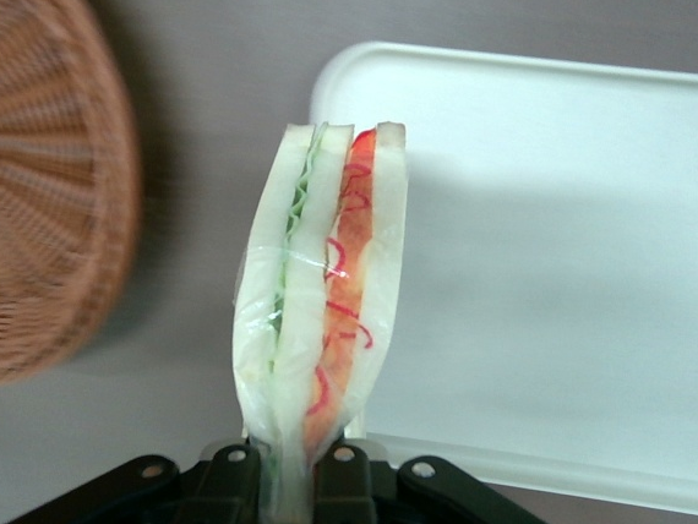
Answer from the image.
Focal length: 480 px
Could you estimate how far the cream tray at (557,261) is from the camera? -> 27.9 cm.
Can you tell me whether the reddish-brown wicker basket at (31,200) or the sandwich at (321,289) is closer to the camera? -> The sandwich.
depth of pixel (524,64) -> 24.6 cm.
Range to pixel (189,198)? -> 28.7 cm.
